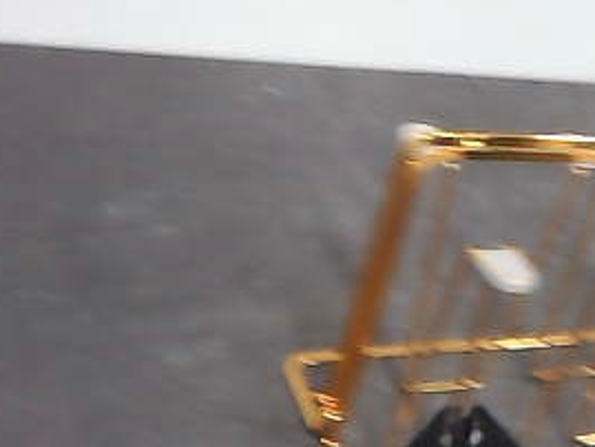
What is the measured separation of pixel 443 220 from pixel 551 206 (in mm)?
108

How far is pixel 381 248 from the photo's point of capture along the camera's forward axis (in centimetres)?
41.8

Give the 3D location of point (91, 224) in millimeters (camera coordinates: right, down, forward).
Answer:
(-115, 1, 597)

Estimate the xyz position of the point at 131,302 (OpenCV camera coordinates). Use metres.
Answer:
(-0.085, 0.041, 0.547)

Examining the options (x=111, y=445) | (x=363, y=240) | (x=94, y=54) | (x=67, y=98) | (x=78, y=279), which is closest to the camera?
(x=111, y=445)

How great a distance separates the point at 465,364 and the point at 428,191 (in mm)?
181

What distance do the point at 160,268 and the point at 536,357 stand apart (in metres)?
0.218

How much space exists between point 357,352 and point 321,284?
0.134 metres

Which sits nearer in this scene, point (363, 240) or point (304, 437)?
point (304, 437)

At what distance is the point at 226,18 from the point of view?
0.788m

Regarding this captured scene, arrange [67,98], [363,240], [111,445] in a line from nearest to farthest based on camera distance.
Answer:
[111,445] < [363,240] < [67,98]

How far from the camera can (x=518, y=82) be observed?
0.887 m

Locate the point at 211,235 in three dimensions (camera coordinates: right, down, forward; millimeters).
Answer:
(-50, 7, 607)

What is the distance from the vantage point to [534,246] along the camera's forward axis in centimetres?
66.5

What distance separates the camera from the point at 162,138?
690 millimetres

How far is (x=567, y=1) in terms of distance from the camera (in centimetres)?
86.4

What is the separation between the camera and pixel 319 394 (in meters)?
0.509

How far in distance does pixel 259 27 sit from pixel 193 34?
0.051m

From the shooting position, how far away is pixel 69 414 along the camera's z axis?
47.4 centimetres

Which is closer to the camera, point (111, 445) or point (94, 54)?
point (111, 445)

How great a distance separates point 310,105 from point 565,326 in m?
0.278

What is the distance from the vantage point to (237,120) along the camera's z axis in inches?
28.75

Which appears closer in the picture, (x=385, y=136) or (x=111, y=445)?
(x=111, y=445)
